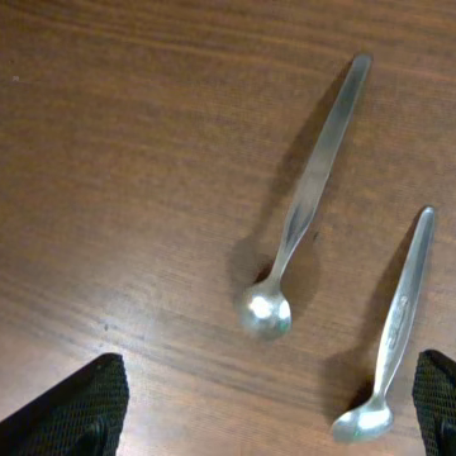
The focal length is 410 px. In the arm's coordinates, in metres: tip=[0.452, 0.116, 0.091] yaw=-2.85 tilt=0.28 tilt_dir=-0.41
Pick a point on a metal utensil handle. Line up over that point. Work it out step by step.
Metal utensil handle: at (302, 213)
Going straight down, the gripper lands at: (317, 245)
Offset right in the picture ~ -0.008 m
Offset up in the picture ~ 0.015 m
Picture right, in the arm's axes = (cos(yaw), sin(yaw)) = (cos(-2.85), sin(-2.85)) = (-0.958, -0.287)
Picture up, in the arm's axes = (-sin(yaw), cos(yaw)) = (0.287, -0.958)
Move = offset right * picture right + offset up * picture up = -0.008 * (-0.958, -0.287) + 0.015 * (0.287, -0.958) = (0.012, -0.012) m
New position = tip + move = (0.452, 0.116) + (0.012, -0.012) = (0.464, 0.104) m
Length of the move = sqrt(0.012**2 + (-0.012)**2) = 0.017 m
Lined up before moving (within 0.02 m)? 0.017 < 0.02, so yes
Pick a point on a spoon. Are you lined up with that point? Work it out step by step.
Spoon: at (364, 423)
Going straight down, the gripper lands at: (317, 245)
Offset right in the picture ~ 0.028 m
Offset up in the picture ~ -0.088 m
Picture right, in the arm's axes = (cos(yaw), sin(yaw)) = (cos(-2.85), sin(-2.85)) = (-0.958, -0.287)
Picture up, in the arm's axes = (-sin(yaw), cos(yaw)) = (0.287, -0.958)
Move = offset right * picture right + offset up * picture up = 0.028 * (-0.958, -0.287) + (-0.088) * (0.287, -0.958) = (-0.052, 0.076) m
New position = tip + move = (0.452, 0.116) + (-0.052, 0.076) = (0.400, 0.192) m
Length of the move = sqrt((-0.052)**2 + 0.076**2) = 0.092 m
Lined up (within 0.02 m)? 0.092 >= 0.02, so no
